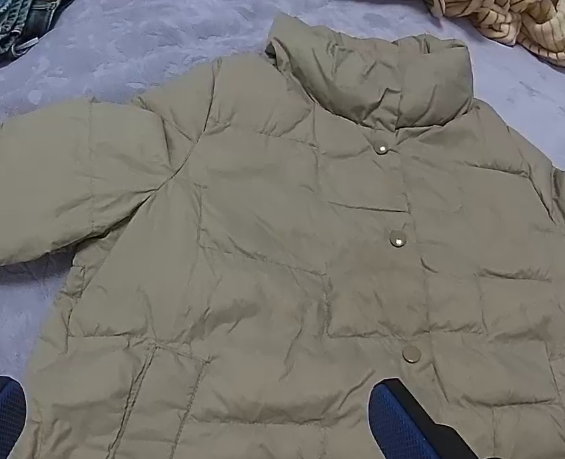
**Am I right that pixel x=322, y=156 is closer to the camera than pixel x=188, y=186, or not?**
No.

**Which one is closer up, pixel x=524, y=204 or pixel x=353, y=334?**
The nearer one is pixel x=353, y=334.

**How far away does pixel x=10, y=292 sit from the point where this was shot?**
Close to 27.4 cm.

**Give me the range from the camera to pixel x=168, y=232.**
Around 29.6 cm.

**How far off is pixel x=112, y=176 from whoever took this picture?**
Looks like 30.2 cm.

